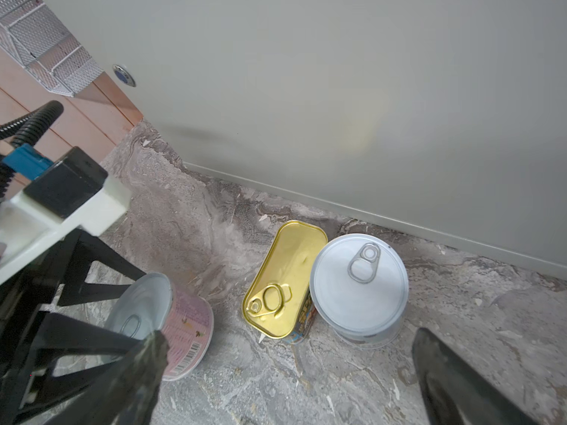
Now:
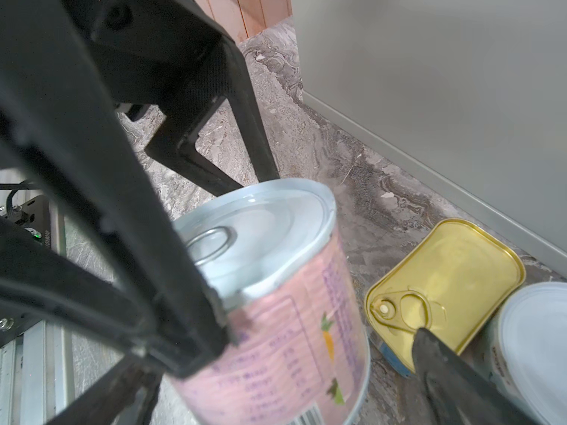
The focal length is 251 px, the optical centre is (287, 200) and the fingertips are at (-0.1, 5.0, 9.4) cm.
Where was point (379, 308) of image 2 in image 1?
[251, 308]
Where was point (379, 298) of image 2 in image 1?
[250, 301]
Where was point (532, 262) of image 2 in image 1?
[356, 222]
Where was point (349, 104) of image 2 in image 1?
[215, 162]
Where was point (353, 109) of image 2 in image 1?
[219, 165]
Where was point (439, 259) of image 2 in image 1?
[283, 254]
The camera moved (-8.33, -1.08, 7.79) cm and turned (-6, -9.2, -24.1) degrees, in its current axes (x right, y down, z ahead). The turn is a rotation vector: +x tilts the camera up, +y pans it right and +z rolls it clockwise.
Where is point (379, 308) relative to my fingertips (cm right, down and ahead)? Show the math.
Same point in image 1: (251, 308)
Lens distortion: small
Corrected for the turn = (251, 308) rotated by (6, 9.2, 24.1) degrees = (258, 262)
Disparity in x = 258 − 379 = -121 px
Pixels from centre = 258 − 287 = -29 px
Depth = (focal length × move right − pixels from centre × move ahead) / disparity = (251 × (-8.33) − (-29) × 7.79) / (-121) = (-2090.83 − (-225.91)) / (-121) = -1864.92 / (-121) = 15.4 cm
Right of the camera ≈ 5.7 cm
Down from the camera ≈ 6.3 cm
From the fingertips = (right, down, depth) − fingertips = (5.7, 6.3, 15.4) − (-0.1, 5.0, 9.4) = (5.8, 1.3, 6.0) cm
Between the fingers? no
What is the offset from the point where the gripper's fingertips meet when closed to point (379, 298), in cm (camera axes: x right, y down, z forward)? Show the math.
Same point in image 1: (250, 301)
Lens distortion: small
Corrected for the turn = (250, 301) rotated by (6, 9.2, 24.1) degrees = (259, 256)
Disparity in x = 259 − 379 = -120 px
Pixels from centre = 259 − 287 = -28 px
Depth = (focal length × move right − pixels from centre × move ahead) / disparity = (251 × (-8.33) − (-28) × 7.79) / (-120) = (-2090.83 − (-218.12)) / (-120) = -1872.71 / (-120) = 15.6 cm
Right of the camera ≈ 5.8 cm
Down from the camera ≈ 5.8 cm
From the fingertips = (right, down, depth) − fingertips = (5.8, 5.8, 15.6) − (-0.1, 5.0, 9.4) = (5.9, 0.8, 6.2) cm
Between the fingers? no
